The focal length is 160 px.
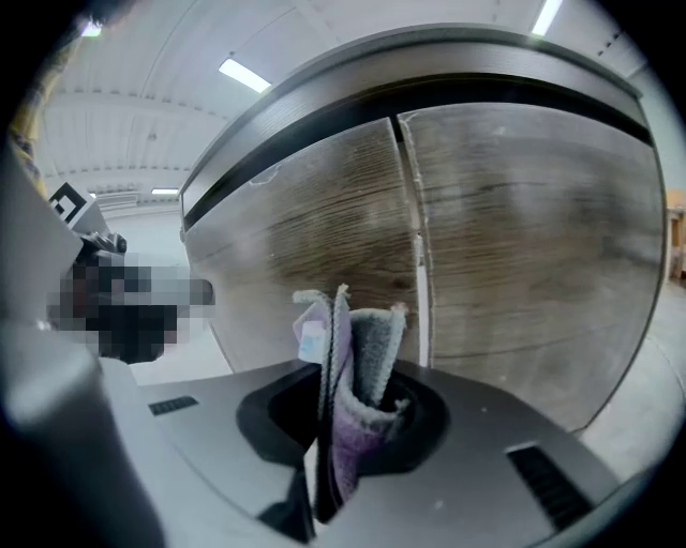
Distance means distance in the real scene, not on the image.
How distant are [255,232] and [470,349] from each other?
9.13 inches

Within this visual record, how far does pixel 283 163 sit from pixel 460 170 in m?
0.144

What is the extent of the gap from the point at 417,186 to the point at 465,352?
13.7 cm

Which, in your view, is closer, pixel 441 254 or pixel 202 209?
pixel 441 254

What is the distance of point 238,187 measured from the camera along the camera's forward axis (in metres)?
0.159

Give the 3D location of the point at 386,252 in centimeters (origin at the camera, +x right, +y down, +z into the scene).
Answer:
(3.0, -1.6, 11.6)

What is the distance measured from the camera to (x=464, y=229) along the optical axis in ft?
0.301

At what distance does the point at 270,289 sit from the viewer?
16.8 centimetres

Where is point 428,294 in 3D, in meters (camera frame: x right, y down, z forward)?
(0.062, 0.016, 0.112)

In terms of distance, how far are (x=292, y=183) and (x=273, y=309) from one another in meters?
0.134

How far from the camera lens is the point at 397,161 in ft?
0.316

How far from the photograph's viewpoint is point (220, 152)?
15.1 centimetres

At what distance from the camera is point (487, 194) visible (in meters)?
0.080

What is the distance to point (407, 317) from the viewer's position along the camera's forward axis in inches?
4.82

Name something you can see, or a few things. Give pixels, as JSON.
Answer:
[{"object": "folded cloth", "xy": [363, 348]}]

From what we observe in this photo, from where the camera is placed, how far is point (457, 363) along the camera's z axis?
115 millimetres

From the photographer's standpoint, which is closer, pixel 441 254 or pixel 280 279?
pixel 441 254

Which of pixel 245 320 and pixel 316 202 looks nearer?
pixel 316 202
